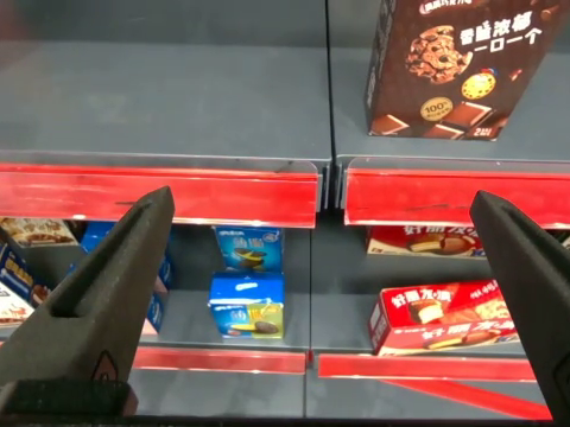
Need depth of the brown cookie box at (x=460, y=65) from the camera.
around 22.5 centimeters
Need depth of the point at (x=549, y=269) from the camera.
around 8.7 centimeters
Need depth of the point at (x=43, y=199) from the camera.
around 28.3 centimeters
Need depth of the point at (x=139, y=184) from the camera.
around 27.5 centimeters
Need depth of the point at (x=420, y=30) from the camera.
around 20.9 centimeters
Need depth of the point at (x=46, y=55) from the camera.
around 35.4 centimeters
